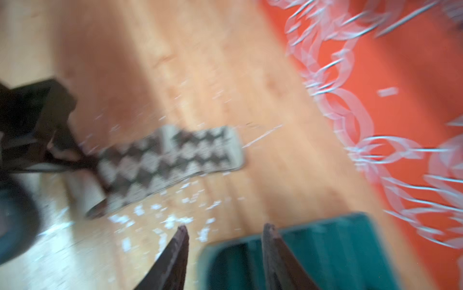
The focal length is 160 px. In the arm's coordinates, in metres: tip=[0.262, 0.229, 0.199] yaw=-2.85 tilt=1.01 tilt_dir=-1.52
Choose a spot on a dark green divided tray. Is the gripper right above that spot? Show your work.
Dark green divided tray: at (349, 238)
Spot straight below the gripper: (181, 234)
Gap right in the picture ≈ 0.304 m
Gap up in the picture ≈ -0.008 m
Picture right, in the arm's axes = (cos(yaw), sin(yaw)) = (cos(-2.85), sin(-2.85)) = (-0.958, -0.287)
Picture up, in the arm's axes = (-sin(yaw), cos(yaw)) = (0.287, -0.958)
Move = gap right * picture right + gap up * picture up = 0.304 * (-0.958, -0.287) + (-0.008) * (0.287, -0.958) = (-0.294, -0.080) m
Target = tip + move = (0.262, 0.229) + (-0.294, -0.080) = (-0.032, 0.149) m
Distance to move = sqrt((-0.294)^2 + (-0.080)^2) = 0.305 m
Lined up (within 0.02 m)? 0.305 >= 0.02, so no
